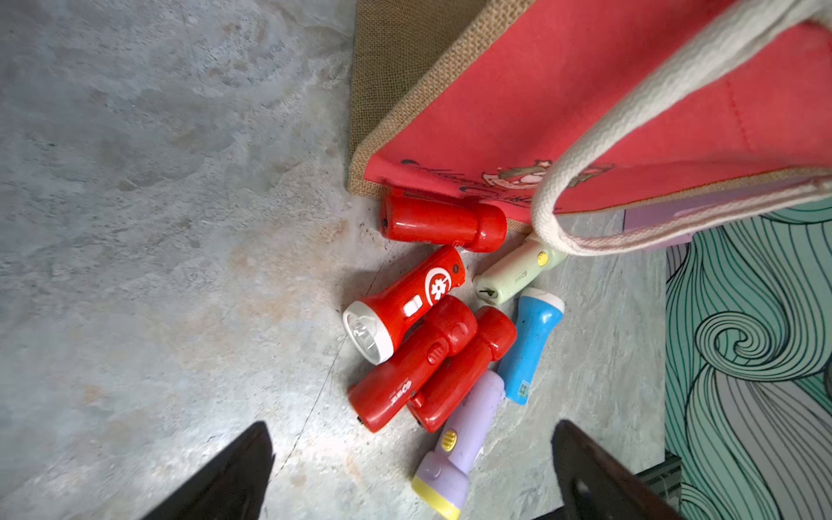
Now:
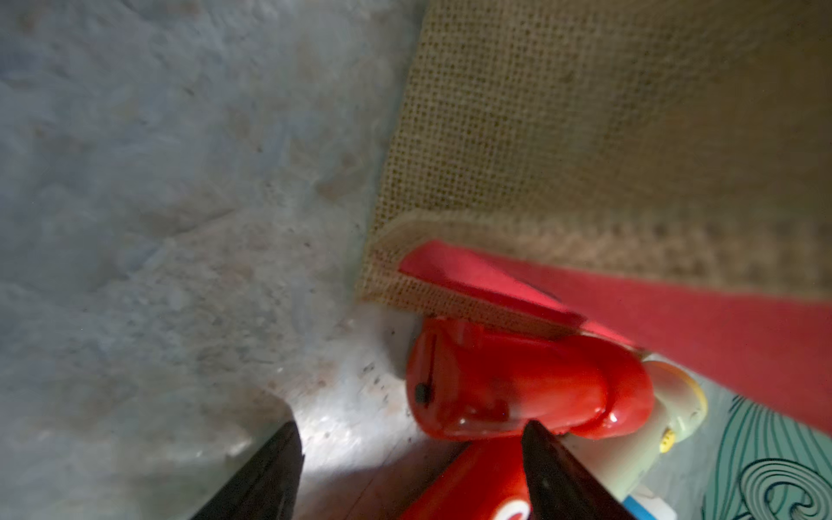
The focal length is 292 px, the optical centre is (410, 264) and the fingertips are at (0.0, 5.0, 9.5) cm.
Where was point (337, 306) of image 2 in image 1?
[343, 197]
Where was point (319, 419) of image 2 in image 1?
[345, 246]
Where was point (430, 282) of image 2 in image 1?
[382, 184]
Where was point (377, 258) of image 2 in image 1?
[354, 173]
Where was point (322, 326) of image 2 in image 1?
[339, 205]
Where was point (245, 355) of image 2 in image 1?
[313, 215]
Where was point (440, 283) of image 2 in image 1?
[386, 184]
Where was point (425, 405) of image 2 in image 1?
[386, 227]
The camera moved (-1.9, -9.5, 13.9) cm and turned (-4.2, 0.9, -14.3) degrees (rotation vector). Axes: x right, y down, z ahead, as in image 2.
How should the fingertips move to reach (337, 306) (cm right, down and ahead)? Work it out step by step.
Match in image 1: (343, 197)
Lens distortion: small, but non-square pixels can throw off triangulation
Depth ≈ 9.6 cm
Right of the camera = (x - centre x) × depth / focal length = (337 - 410) × 9.6 / 292 = -2.4 cm
Down from the camera = (y - centre y) × depth / focal length = (306 - 264) × 9.6 / 292 = 1.4 cm
From the fingertips = (right, down, depth) - fingertips = (-2.4, 1.4, 9.6) - (0.0, 5.0, 9.5) = (-2.4, -3.6, 0.1) cm
Between the fingers? no
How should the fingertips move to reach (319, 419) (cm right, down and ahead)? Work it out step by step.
Match in image 1: (345, 246)
Lens distortion: small
Corrected for the turn = (345, 246) rotated by (4.2, -0.9, 14.3) degrees = (349, 208)
Parallax in y = 208 - 419 = -211 px
Pixels from centre = 208 - 264 = -56 px
Depth = (focal length × move down - pixels from centre × move ahead) / parallax = (292 × (-9.5) - (-56) × 13.9) / (-211) = (-2774 - (-778.4)) / (-211) = -1995.6 / (-211) = 9.5 cm
Right of the camera ≈ -2.9 cm
Down from the camera ≈ 4.7 cm
From the fingertips = (right, down, depth) - fingertips = (-2.9, 4.7, 9.5) - (0.0, 5.0, 9.5) = (-2.9, -0.3, 0.0) cm
Between the fingers? maybe
